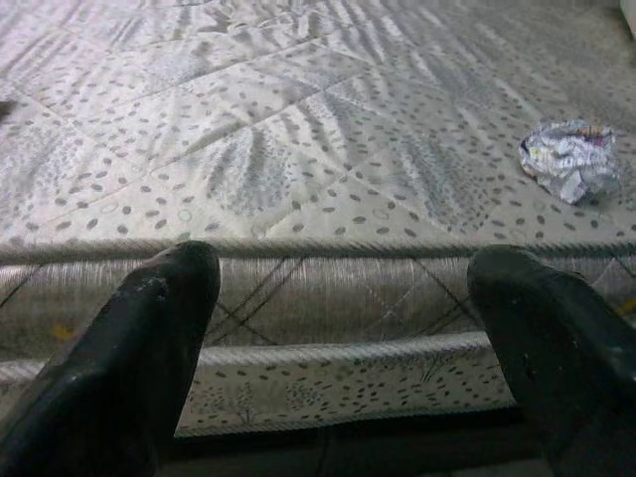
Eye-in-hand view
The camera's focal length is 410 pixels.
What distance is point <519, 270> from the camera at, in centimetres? 8 cm
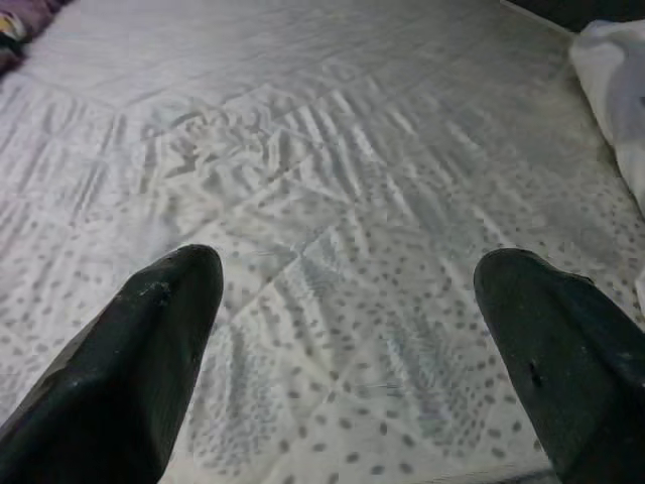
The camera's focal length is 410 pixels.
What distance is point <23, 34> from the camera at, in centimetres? 72 cm
